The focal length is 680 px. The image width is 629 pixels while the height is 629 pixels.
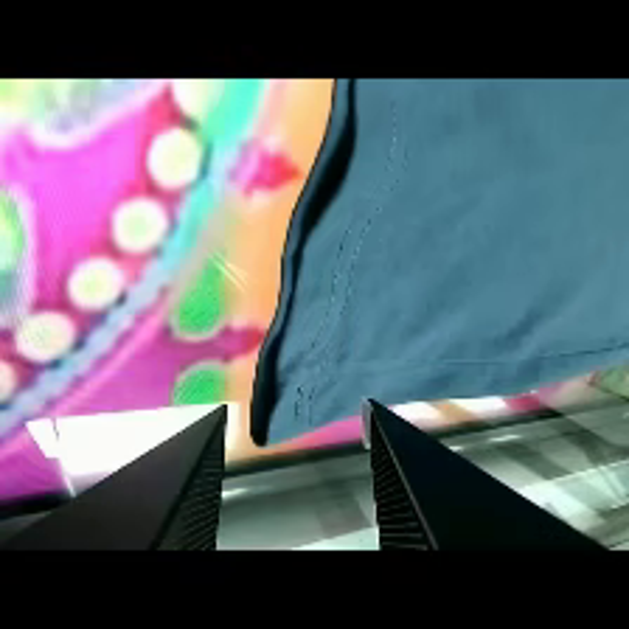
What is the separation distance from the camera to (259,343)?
0.244 meters

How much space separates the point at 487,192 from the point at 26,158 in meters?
0.168

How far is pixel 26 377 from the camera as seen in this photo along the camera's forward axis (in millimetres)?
206

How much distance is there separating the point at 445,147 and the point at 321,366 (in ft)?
0.303

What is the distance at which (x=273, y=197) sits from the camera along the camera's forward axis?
214 millimetres

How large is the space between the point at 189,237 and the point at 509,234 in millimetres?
143

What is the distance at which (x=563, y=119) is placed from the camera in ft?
0.850

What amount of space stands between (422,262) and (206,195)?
10.0 centimetres

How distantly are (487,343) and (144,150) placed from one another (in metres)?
0.189

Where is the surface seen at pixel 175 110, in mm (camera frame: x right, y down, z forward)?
(-32, -59, 185)

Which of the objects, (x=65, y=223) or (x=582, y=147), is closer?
(x=65, y=223)

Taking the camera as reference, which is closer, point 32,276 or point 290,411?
point 32,276

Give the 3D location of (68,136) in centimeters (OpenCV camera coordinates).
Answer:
(-5.8, -4.9, 17.4)

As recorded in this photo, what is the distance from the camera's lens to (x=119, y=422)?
23.1cm

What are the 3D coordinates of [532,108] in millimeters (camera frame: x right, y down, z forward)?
(88, -80, 248)

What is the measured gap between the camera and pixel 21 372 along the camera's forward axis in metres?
0.204

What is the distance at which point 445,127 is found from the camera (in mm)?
233

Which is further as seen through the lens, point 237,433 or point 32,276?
point 237,433

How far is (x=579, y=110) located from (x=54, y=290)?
205mm

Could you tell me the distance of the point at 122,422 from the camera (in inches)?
9.13

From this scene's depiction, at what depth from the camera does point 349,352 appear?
0.871 feet
